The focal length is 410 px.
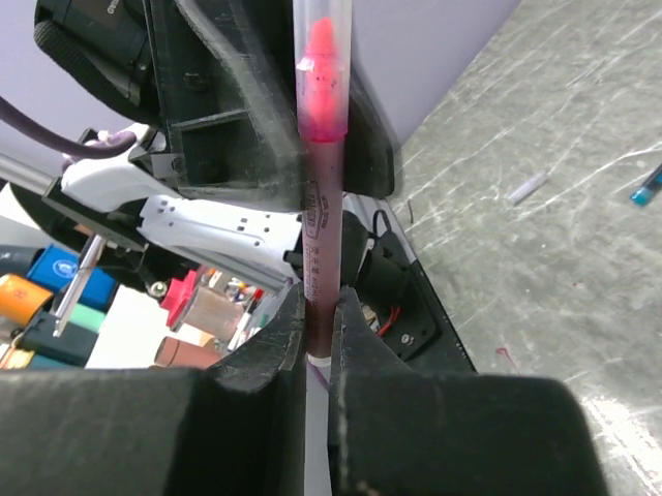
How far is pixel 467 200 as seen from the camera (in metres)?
0.485

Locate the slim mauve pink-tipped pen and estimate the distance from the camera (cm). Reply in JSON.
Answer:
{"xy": [321, 206], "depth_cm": 10.5}

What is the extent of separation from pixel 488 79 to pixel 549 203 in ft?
0.841

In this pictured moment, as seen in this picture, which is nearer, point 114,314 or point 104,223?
point 104,223

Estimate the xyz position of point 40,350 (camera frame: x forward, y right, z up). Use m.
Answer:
(2.182, -1.620, -0.571)

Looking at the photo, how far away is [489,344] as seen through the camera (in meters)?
0.371

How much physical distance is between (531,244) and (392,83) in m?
0.382

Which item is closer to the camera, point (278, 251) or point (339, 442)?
point (339, 442)

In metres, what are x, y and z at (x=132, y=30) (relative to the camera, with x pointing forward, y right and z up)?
(0.197, -0.101, 0.106)

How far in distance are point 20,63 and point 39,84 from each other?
0.031 m

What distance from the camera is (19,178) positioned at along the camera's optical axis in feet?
2.018

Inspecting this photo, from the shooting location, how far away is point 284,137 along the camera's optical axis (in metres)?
0.086

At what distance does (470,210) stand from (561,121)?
13.0 centimetres

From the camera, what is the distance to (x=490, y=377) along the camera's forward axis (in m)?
0.034

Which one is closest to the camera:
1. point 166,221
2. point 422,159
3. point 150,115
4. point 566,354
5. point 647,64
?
point 150,115

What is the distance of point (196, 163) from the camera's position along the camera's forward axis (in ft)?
0.458

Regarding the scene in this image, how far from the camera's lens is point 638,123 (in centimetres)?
34.6

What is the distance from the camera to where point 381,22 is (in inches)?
23.43
